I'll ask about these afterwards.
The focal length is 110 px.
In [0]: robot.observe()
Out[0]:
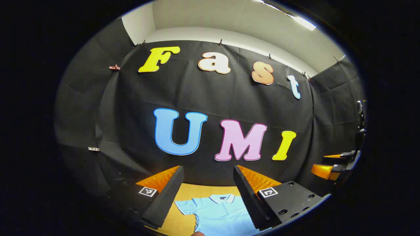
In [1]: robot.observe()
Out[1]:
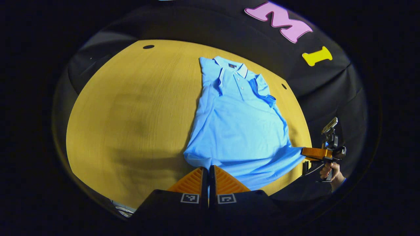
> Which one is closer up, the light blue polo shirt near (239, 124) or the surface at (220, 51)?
The closer one is the light blue polo shirt near (239, 124).
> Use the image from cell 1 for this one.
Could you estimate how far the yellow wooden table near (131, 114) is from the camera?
It's 18 centimetres away.
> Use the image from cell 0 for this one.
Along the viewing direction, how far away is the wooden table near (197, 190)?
Close to 60 centimetres.
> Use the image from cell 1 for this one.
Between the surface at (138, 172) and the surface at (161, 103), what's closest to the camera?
That would be the surface at (138, 172).
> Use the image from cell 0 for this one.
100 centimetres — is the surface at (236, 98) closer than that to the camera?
yes
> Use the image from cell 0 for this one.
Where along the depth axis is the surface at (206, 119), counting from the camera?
Its depth is about 63 centimetres.
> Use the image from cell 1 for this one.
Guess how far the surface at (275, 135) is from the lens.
Somewhere near 29 centimetres.
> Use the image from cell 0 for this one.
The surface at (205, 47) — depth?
It's 71 centimetres away.
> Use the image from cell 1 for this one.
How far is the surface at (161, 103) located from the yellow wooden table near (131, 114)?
Just about 7 centimetres.
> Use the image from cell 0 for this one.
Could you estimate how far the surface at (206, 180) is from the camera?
Roughly 67 centimetres.
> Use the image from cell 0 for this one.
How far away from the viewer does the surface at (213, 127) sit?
Close to 64 centimetres.
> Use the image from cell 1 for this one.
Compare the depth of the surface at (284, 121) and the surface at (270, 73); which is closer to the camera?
The surface at (284, 121) is the nearer one.
